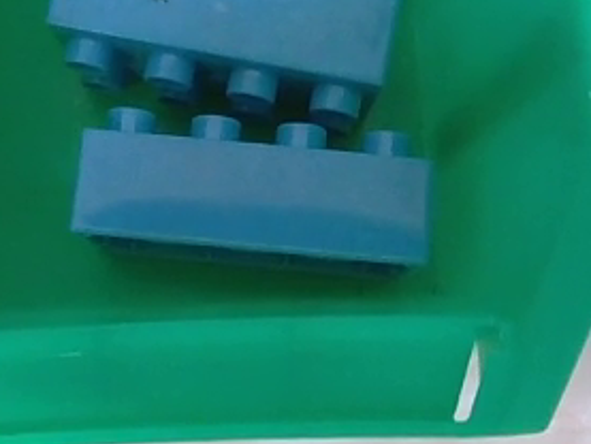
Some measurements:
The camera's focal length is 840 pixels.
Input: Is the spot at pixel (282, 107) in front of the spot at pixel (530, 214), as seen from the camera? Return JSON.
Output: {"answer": false}
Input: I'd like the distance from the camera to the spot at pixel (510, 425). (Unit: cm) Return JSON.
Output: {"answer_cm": 14.7}
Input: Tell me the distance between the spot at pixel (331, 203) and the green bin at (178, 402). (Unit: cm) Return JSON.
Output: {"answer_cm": 4.3}
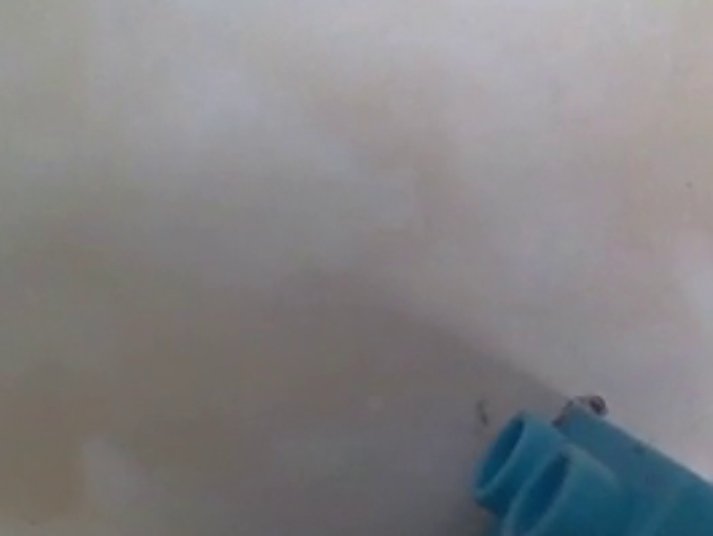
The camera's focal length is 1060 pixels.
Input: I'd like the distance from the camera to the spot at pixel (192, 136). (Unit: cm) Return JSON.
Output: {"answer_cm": 9.5}
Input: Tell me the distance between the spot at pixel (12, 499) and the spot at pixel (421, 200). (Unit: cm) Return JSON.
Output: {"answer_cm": 4.5}
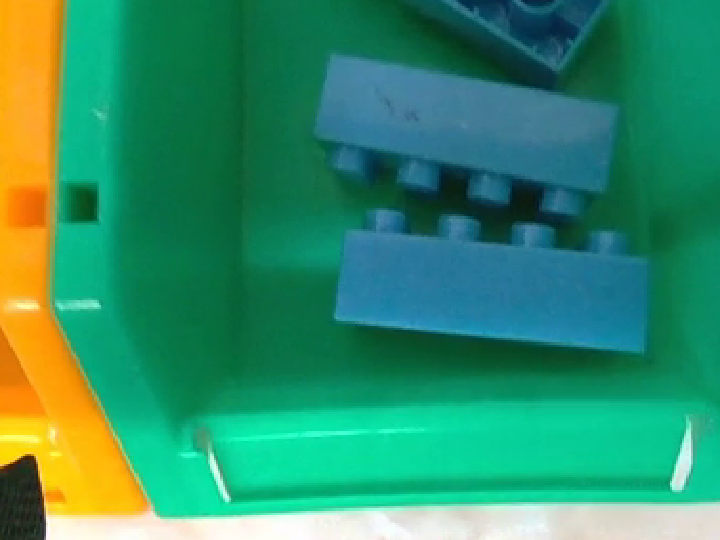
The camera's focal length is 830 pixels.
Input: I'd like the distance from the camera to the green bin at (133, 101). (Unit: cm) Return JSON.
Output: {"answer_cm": 14.0}
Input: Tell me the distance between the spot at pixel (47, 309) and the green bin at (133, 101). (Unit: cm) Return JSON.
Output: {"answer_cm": 3.7}
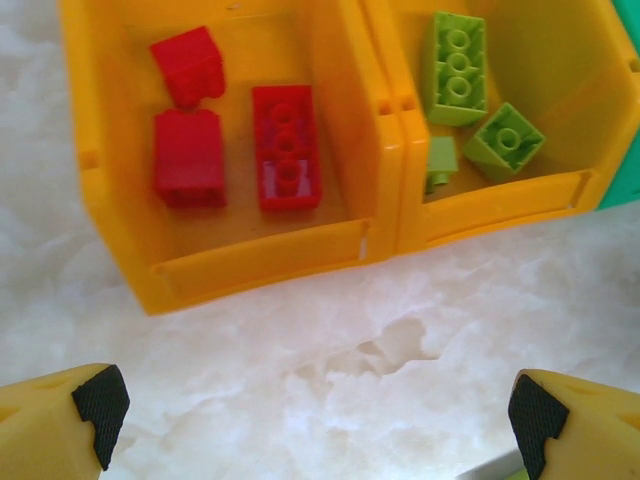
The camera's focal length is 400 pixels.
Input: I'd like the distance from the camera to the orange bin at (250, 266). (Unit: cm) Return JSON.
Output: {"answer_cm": 17.8}
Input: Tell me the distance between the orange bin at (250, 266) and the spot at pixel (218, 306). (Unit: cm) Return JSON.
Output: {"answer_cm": 4.6}
